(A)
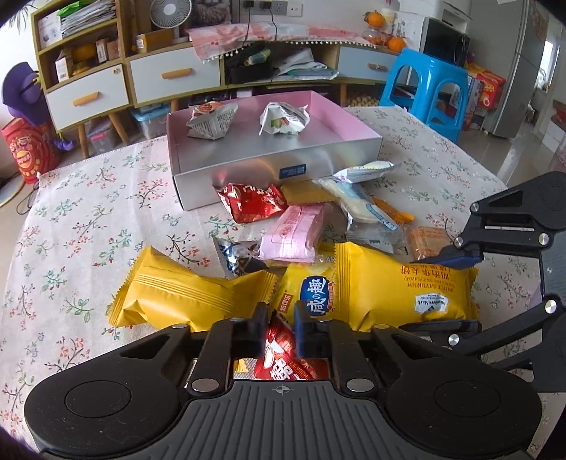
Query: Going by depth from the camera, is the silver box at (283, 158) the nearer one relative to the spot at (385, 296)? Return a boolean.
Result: false
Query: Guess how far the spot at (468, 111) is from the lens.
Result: 128 cm
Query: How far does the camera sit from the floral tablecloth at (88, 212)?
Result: 26 cm
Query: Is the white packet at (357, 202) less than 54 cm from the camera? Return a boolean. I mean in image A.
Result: true
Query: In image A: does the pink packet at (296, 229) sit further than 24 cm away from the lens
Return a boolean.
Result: false
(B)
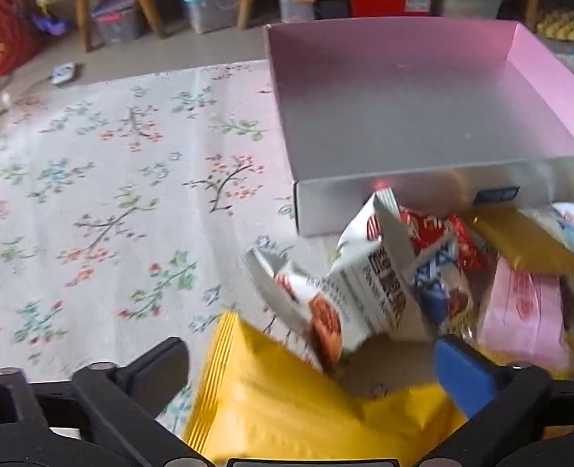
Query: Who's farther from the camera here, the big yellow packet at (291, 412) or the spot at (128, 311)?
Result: the spot at (128, 311)
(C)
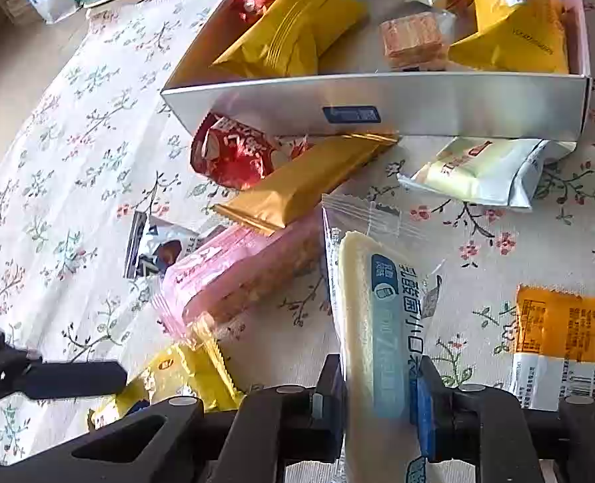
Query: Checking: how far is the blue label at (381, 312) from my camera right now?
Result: 12 cm
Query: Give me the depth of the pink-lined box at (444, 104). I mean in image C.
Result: 24 cm
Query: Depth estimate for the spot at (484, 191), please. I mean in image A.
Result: 32 cm
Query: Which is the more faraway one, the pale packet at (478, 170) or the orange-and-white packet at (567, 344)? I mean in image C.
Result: the pale packet
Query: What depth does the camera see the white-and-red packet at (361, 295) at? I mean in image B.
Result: 18 cm
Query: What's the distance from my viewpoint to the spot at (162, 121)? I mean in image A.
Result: 100 cm
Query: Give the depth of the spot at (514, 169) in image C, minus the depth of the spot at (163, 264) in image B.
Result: -6 cm
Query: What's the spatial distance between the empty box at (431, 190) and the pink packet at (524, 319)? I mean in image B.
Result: 10 cm
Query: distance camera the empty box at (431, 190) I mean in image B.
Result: 24 cm
